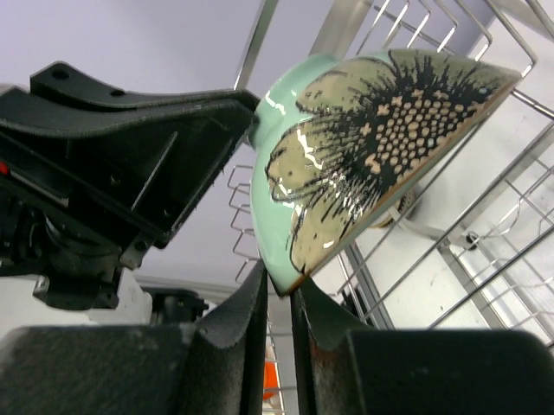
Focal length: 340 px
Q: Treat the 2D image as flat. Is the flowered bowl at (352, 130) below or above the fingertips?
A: above
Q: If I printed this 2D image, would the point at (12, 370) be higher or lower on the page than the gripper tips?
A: lower
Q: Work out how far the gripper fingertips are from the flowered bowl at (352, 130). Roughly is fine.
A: 0.06 metres
